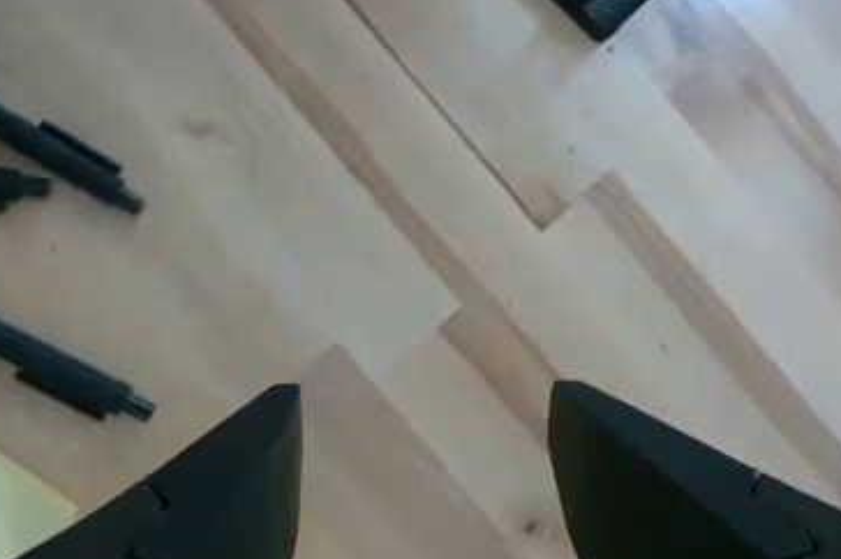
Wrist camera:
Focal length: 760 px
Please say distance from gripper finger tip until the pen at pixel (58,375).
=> 16.2 cm
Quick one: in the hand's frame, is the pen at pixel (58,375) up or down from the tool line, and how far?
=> down 4.9 cm
